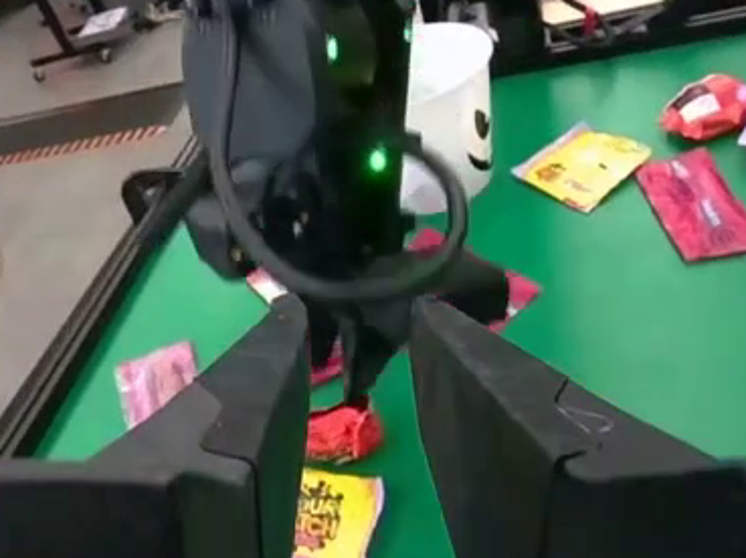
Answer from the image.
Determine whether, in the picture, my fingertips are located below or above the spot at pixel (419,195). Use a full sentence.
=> The fingertips appear below the spot at pixel (419,195) in the picture.
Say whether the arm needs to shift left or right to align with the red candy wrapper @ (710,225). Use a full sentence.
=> Compared with the jaws, the red candy wrapper @ (710,225) is off to the right.
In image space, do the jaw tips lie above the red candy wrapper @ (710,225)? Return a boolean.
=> False.
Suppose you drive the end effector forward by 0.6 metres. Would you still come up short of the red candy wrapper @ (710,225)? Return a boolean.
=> false
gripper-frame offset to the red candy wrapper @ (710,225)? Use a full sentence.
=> In the tool frame, the offset from the fingertips to the red candy wrapper @ (710,225) is 0.268 metres right, 0.105 metres down and 0.318 metres forward.
